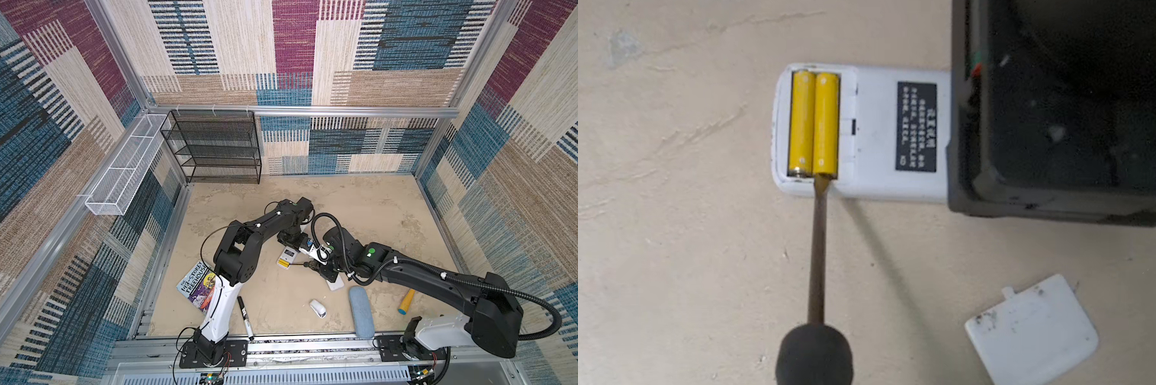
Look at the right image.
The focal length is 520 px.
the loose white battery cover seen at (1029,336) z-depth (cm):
21.5
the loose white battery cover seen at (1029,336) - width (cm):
4.9
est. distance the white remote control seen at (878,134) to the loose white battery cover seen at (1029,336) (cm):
10.1
